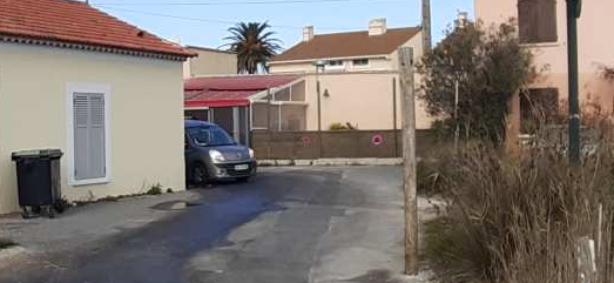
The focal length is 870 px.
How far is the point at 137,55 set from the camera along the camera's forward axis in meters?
17.7

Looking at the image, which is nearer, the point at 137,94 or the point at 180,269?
the point at 180,269

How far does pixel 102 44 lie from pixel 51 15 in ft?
5.09

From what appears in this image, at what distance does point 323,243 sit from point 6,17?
7.48 meters

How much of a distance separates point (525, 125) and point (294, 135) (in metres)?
22.1

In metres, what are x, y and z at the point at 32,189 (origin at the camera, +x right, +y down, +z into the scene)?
(-4.38, 0.78, 13.51)

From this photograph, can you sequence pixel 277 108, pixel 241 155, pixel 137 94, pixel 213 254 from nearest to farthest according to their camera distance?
pixel 213 254 < pixel 137 94 < pixel 241 155 < pixel 277 108

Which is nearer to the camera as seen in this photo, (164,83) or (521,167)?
(521,167)

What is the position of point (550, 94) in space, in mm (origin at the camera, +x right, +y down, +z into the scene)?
(7010, -1406, 27479)

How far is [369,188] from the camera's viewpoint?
19.9 meters

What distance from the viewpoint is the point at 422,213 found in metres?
14.1

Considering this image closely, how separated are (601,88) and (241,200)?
1549 centimetres

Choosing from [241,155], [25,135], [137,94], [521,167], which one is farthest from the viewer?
[241,155]

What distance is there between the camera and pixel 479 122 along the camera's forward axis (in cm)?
2599

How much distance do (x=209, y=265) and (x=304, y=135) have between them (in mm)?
22004

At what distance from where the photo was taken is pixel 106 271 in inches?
362

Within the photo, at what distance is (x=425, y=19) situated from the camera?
27.4 m

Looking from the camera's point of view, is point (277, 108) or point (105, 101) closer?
point (105, 101)

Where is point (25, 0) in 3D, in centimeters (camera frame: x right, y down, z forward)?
(-582, -293, 1742)

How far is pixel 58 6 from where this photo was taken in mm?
18419

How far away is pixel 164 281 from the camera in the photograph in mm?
8818

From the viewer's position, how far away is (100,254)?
33.8ft

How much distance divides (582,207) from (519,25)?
2167 centimetres
